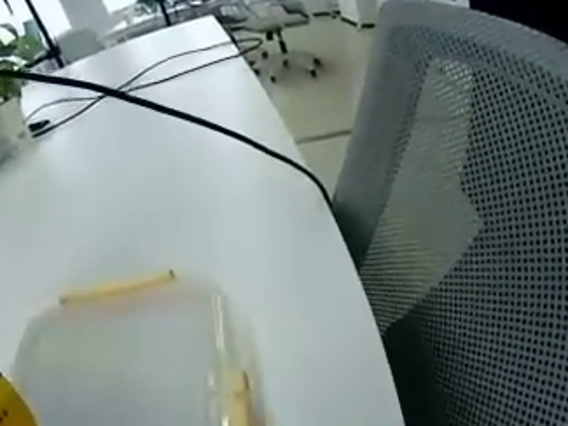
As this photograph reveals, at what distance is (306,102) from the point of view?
266.8 cm

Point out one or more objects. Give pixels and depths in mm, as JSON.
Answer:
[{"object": "white worktop", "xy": [147, 144], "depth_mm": 469}]

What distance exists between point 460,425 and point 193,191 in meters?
0.300

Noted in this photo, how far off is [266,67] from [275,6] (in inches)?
25.64

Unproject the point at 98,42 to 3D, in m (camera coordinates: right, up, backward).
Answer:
(-1.635, 1.749, -3.013)

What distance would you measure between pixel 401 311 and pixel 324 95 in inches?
105.68

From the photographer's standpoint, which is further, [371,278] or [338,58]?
[338,58]

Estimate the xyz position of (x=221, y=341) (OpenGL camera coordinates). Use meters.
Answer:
(-0.037, -0.078, -0.214)

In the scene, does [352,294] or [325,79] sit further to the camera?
[325,79]

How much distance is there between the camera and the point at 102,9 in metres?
4.439

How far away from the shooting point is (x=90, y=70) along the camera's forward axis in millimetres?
1138

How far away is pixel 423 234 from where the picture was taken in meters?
0.244

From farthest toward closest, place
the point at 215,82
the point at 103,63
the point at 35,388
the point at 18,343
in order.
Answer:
the point at 103,63 > the point at 215,82 > the point at 18,343 > the point at 35,388

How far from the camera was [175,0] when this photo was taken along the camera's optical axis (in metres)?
2.731

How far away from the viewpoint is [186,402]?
182 millimetres

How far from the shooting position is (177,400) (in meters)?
0.182

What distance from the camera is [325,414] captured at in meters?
0.171

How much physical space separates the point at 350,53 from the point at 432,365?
384.8 centimetres
